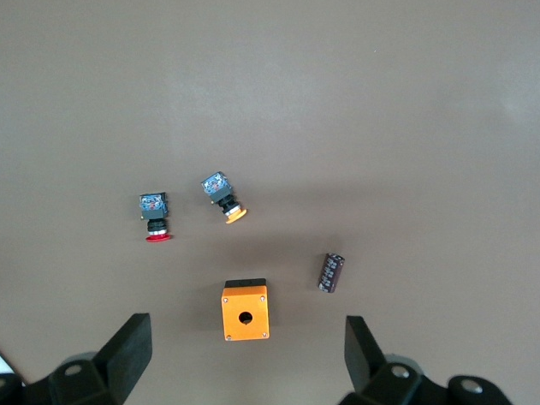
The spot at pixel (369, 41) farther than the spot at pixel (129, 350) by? 38.1 centimetres.
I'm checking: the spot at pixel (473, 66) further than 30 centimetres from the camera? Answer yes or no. Yes.
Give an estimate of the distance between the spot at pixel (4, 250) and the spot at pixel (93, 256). 14.8 centimetres.
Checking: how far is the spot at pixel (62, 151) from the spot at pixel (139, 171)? 12.6 centimetres.
